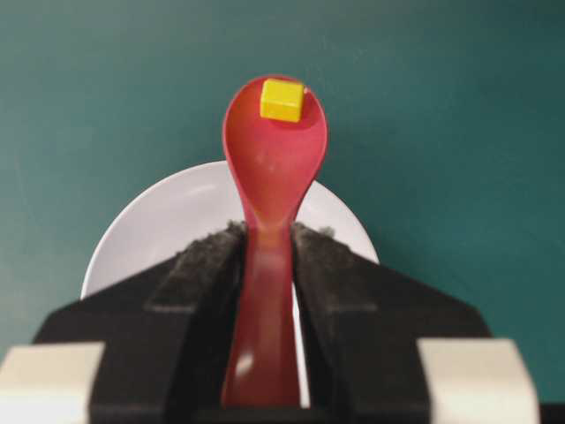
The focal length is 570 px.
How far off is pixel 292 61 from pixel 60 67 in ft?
0.555

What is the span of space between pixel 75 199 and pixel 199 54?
138 millimetres

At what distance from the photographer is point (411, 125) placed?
1.297 feet

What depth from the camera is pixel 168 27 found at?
16.86 inches

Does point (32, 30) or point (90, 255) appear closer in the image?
point (90, 255)

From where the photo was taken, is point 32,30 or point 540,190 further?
point 32,30

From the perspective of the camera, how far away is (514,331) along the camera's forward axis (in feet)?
1.129

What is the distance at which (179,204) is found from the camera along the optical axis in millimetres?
324

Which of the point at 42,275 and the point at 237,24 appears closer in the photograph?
the point at 42,275

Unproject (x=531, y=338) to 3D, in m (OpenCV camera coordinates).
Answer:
(0.151, 0.071, 0.342)

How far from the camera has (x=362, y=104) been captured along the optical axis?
402 mm

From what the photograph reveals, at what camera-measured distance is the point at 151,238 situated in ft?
1.061

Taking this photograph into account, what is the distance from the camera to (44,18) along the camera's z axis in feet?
1.421

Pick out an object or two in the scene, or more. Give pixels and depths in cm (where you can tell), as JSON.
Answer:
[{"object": "bowl", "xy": [169, 229], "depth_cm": 32.9}, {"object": "block", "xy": [282, 100]}, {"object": "spoon", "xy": [274, 169]}]

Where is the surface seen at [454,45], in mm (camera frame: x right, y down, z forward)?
(128, -127, 418)

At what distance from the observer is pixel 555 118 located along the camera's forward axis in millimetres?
395

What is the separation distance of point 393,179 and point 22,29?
0.974ft

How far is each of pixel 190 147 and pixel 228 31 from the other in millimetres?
98
